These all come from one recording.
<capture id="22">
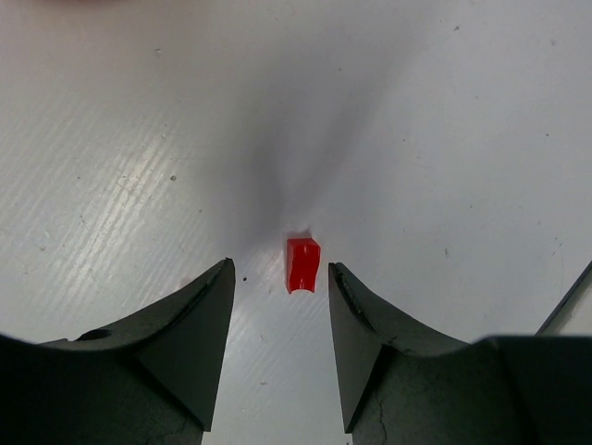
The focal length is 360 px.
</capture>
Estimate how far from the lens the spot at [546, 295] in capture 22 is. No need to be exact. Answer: Approximately 27 centimetres.
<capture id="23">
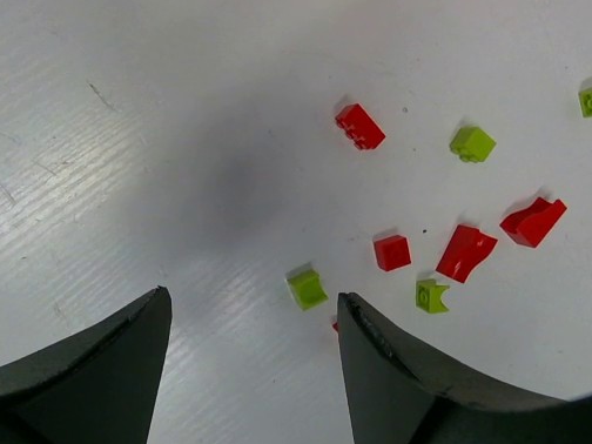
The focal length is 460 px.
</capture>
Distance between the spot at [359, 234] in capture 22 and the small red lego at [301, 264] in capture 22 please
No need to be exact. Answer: Around 4 centimetres.
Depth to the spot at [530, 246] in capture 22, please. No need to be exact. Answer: Looks like 26 centimetres.
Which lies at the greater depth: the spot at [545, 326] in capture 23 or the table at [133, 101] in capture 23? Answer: I'd go with the spot at [545, 326] in capture 23.
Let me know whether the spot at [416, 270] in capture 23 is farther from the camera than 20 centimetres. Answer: Yes
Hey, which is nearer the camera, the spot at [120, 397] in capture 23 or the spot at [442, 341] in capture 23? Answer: The spot at [120, 397] in capture 23 is closer.
